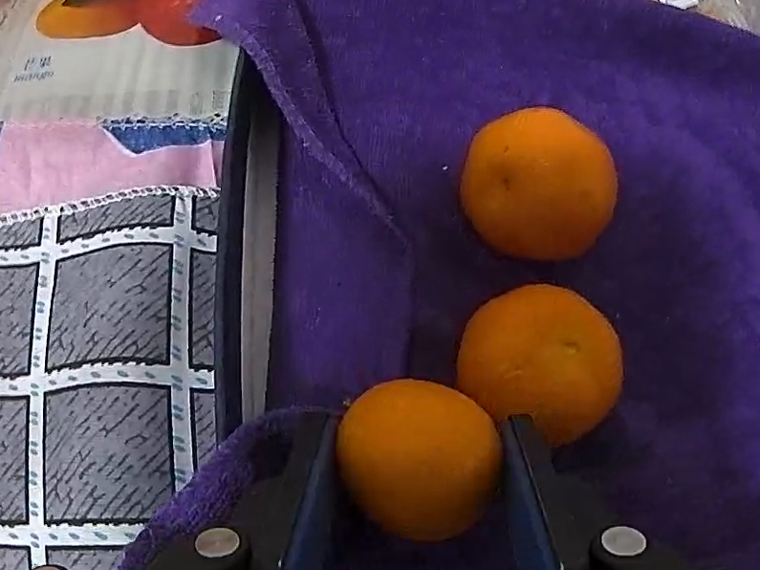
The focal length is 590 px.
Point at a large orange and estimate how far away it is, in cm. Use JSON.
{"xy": [535, 181], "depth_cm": 14.6}
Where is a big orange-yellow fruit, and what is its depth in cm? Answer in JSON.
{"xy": [419, 456], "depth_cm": 10.4}
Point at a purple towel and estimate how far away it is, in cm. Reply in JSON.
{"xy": [743, 448], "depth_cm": 16.4}
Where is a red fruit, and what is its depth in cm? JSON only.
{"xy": [164, 3], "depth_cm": 19.5}
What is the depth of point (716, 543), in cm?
14.6
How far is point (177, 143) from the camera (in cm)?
16.8
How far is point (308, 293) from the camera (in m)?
0.149
